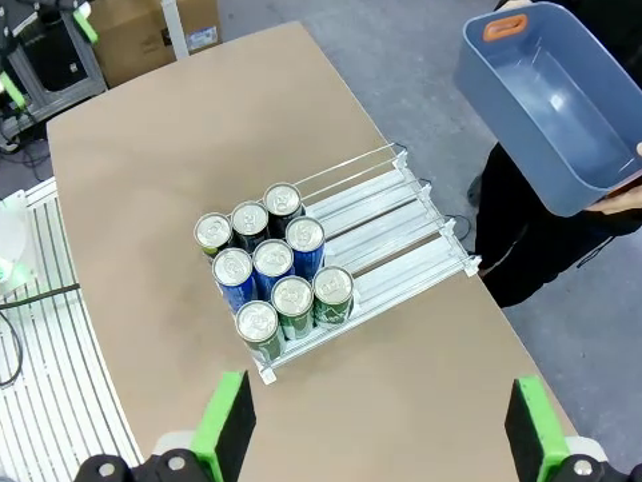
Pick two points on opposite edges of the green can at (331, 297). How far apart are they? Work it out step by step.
Actual span ≈ 4.8 cm
Edge pixels: (314, 297), (353, 297)
Span in pixels = 353 - 314 = 39 px
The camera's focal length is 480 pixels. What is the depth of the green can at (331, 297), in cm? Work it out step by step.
Depth = focal length × actual span / span in pixels = 480 × 4.8 / 39 = 59.1 cm
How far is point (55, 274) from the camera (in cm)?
82.8
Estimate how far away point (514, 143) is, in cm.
59.0
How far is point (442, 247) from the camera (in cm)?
78.1
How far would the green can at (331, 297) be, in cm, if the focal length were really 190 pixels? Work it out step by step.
Depth = focal length × actual span / span in pixels = 190 × 4.8 / 39 = 23.4 cm
